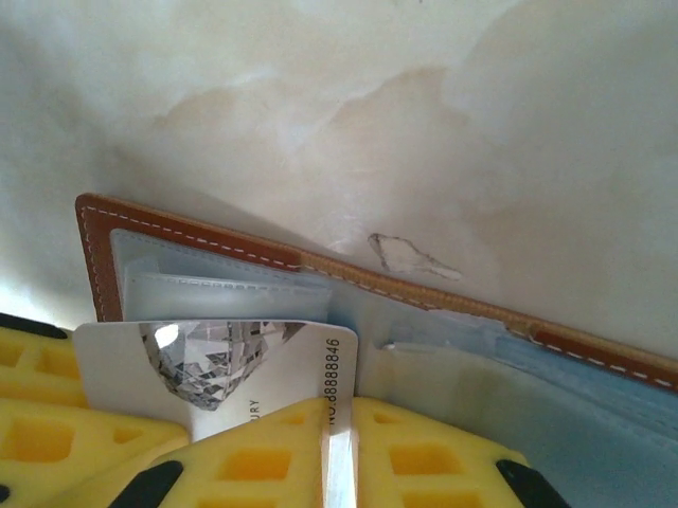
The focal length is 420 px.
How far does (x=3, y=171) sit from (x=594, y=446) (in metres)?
0.15

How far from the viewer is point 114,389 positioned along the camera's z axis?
8.6 centimetres

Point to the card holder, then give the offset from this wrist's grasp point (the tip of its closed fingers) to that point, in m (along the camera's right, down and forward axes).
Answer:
(191, 235), offset (-0.032, -0.040, -0.004)

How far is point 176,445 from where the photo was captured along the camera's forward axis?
3.37 inches

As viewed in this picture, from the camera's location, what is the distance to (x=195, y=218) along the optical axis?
9.0 cm

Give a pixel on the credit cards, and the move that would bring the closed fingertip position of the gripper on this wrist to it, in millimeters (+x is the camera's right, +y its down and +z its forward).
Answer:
[233,355], offset (-22, -16, -8)

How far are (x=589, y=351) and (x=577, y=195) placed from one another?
0.085 feet

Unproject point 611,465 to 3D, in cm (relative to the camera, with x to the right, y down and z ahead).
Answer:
(4.7, 3.6, 7.1)

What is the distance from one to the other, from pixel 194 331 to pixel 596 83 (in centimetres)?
7.9

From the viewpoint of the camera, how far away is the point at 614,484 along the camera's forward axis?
7.2 cm

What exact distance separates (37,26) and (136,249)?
4.9 cm

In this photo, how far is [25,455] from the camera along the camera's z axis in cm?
7.2

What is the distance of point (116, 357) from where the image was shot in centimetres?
8.4

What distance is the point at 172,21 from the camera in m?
0.07

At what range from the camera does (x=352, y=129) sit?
2.67 inches

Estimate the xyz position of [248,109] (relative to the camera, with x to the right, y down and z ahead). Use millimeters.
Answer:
(-16, -27, 74)

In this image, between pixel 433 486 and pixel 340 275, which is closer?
pixel 433 486

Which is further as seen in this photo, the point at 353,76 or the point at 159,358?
the point at 159,358
